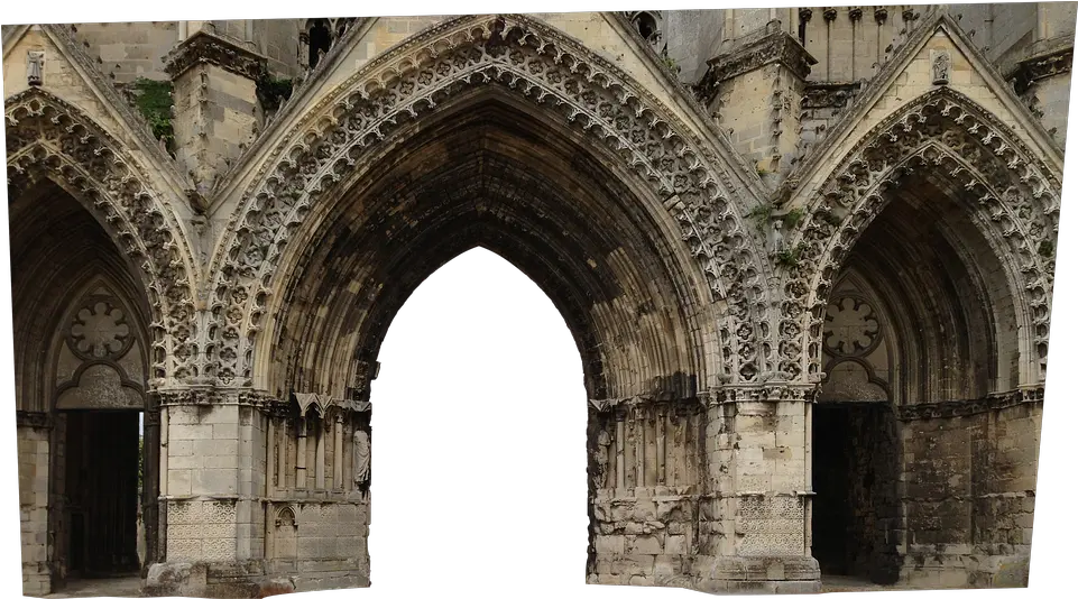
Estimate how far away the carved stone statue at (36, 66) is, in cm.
1359.4
